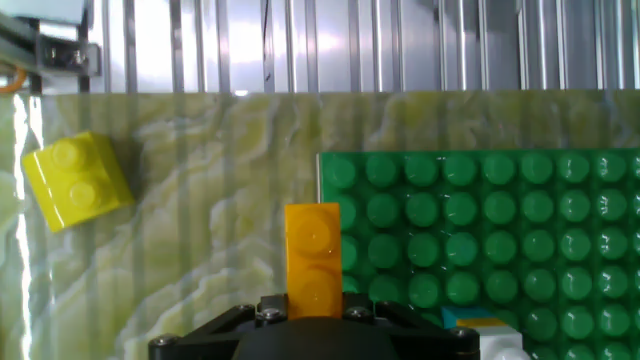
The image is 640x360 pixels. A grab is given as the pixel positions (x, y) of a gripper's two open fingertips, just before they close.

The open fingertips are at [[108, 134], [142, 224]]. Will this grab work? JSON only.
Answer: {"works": false, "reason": "slips"}

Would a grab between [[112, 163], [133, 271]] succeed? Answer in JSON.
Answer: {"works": false, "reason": "finger_hits_object"}

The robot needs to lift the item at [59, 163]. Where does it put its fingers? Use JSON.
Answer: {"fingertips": [[47, 138], [102, 225]]}

